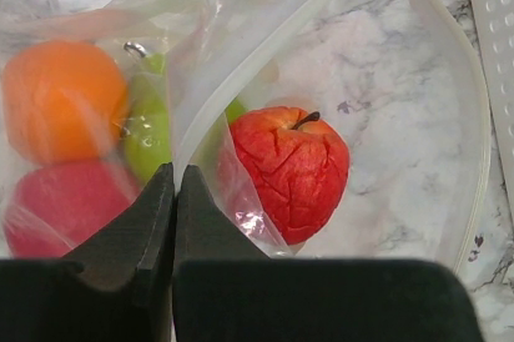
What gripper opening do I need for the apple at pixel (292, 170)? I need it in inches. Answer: Around 1.9 inches.
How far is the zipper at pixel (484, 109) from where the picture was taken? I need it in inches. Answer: Around 14.1 inches.
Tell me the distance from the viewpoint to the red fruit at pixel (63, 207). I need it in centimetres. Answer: Around 25.2 centimetres.
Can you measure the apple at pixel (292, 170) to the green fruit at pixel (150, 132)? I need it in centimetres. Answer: Around 8.4 centimetres.
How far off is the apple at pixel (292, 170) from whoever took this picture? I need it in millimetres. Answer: Around 220 millimetres.
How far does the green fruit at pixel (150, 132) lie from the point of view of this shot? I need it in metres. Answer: Around 0.265 metres.
